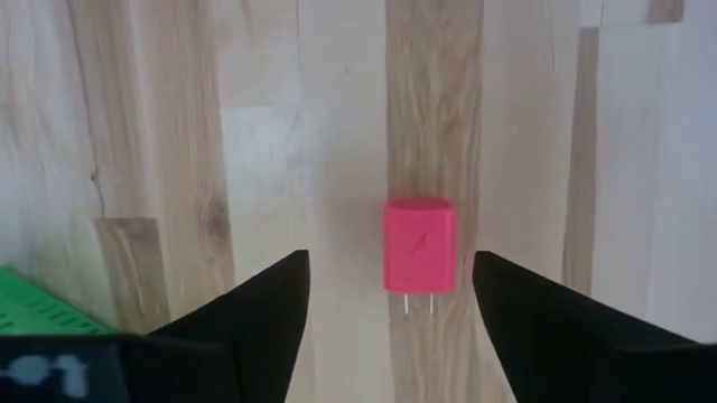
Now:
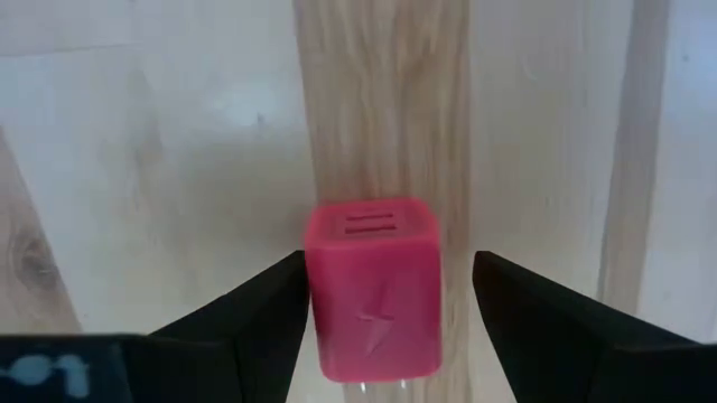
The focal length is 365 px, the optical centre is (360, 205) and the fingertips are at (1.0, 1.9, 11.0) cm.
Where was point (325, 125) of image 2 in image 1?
[396, 151]
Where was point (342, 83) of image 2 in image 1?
[408, 130]
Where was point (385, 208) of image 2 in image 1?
[427, 203]
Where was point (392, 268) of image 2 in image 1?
[430, 225]
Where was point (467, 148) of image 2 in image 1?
[478, 171]
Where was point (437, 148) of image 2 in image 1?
[460, 170]
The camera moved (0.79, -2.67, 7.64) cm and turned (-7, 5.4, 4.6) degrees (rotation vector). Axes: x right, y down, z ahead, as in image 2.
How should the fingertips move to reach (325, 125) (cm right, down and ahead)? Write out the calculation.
In image 1: (396, 151)
Lens distortion: small
With the camera's turn undone = (396, 151) rotated by (7, -5.4, -4.6) degrees = (356, 103)
Disparity in x = 356 - 325 = 31 px
Pixels from centre = 356 - 360 = -4 px
Depth = (focal length * move right - pixels from centre * move ahead) / disparity = (365 * 0.79 - (-4) * 7.64) / 31 = (288.35 - (-30.56)) / 31 = 318.91 / 31 = 10.3 cm
Right of the camera = (x - centre x) * depth / focal length = (325 - 360) * 10.3 / 365 = -1.0 cm
Down from the camera = (y - centre y) * depth / focal length = (125 - 205) * 10.3 / 365 = -2.3 cm
Offset = (right, down, depth) - fingertips = (-1.0, -2.3, 10.3) - (1.0, 1.9, 11.0) = (-2.0, -4.2, -0.7) cm
Would closing now pinch that exact spot? no
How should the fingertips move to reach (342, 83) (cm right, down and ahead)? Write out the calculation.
In image 1: (408, 130)
Lens distortion: small
With the camera's turn undone = (408, 130) rotated by (7, -5.4, -4.6) degrees = (366, 80)
Disparity in x = 366 - 342 = 24 px
Pixels from centre = 366 - 360 = 6 px
Depth = (focal length * move right - pixels from centre * move ahead) / disparity = (365 * 0.79 - 6 * 7.64) / 24 = (288.35 - 45.84) / 24 = 242.51 / 24 = 10.1 cm
Right of the camera = (x - centre x) * depth / focal length = (342 - 360) * 10.1 / 365 = -0.5 cm
Down from the camera = (y - centre y) * depth / focal length = (83 - 205) * 10.1 / 365 = -3.4 cm
Offset = (right, down, depth) - fingertips = (-0.5, -3.4, 10.1) - (1.0, 1.9, 11.0) = (-1.5, -5.3, -0.9) cm
Would closing now pinch that exact spot? no
